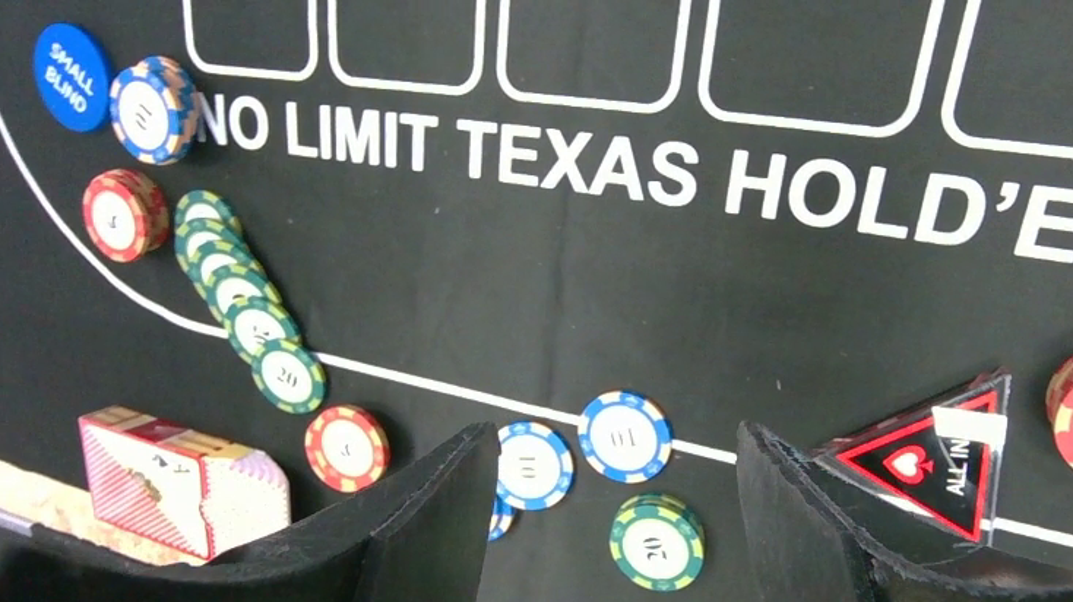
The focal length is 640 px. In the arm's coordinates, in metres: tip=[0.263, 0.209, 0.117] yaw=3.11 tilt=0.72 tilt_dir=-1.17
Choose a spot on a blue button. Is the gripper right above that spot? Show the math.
Blue button: at (67, 59)
Where the gripper would land: (708, 382)
Error right in the picture: about -0.310 m
Error up in the picture: about 0.142 m
Picture right, in the arm's axes = (cos(yaw), sin(yaw)) = (cos(3.11), sin(3.11)) = (-1.000, 0.032)
Picture up, in the arm's axes = (-sin(yaw), cos(yaw)) = (-0.032, -1.000)
Move = error right * picture right + error up * picture up = -0.310 * (-1.000, 0.032) + 0.142 * (-0.032, -1.000) = (0.305, -0.152) m
Goal = tip + move = (0.263, 0.209) + (0.305, -0.152) = (0.568, 0.057) m
Distance to move = sqrt(0.305^2 + (-0.152)^2) = 0.341 m
Lined up (within 0.02 m)? 0.341 >= 0.02, so no
